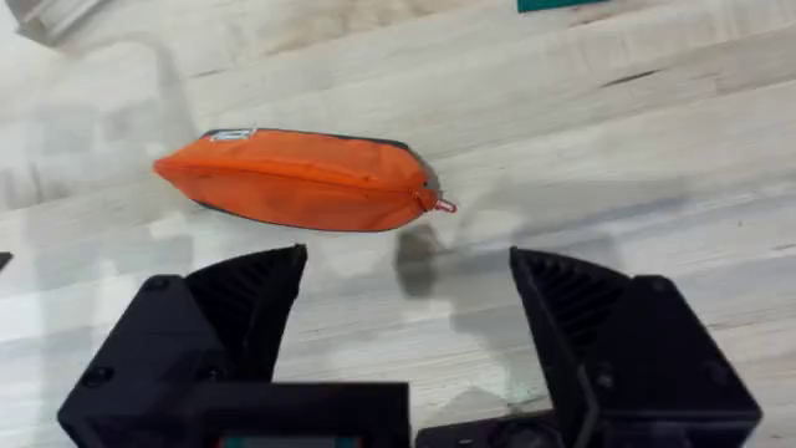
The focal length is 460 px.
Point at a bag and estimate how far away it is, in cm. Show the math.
Location: (289, 178)
Edge pixels: (154, 166), (435, 192)
Span in the image = sqrt((435 - 154)^2 + (192 - 166)^2) = 282 px
True span: about 23.8 cm
Depth = focal length * true span / span in the image = 460 * 23.8 / 282 = 38.8 cm
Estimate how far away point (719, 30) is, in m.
0.403
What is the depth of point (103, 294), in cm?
47.3
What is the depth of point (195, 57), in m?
0.465
